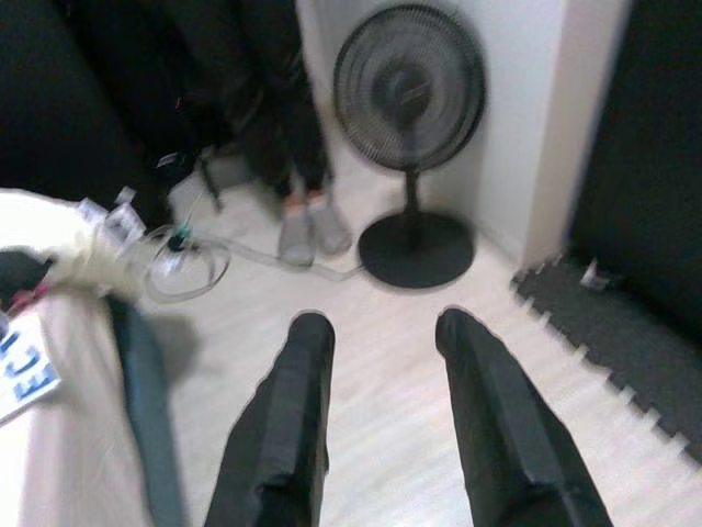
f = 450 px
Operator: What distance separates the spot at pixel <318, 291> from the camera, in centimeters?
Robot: 121.7 cm
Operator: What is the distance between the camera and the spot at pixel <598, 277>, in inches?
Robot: 41.5 in
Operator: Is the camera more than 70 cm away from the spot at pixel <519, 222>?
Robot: yes
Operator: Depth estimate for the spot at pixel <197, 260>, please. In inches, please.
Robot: 54.2 in
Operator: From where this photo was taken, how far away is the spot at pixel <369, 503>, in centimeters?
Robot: 82.6 cm
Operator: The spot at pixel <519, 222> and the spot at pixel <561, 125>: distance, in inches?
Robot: 10.0 in
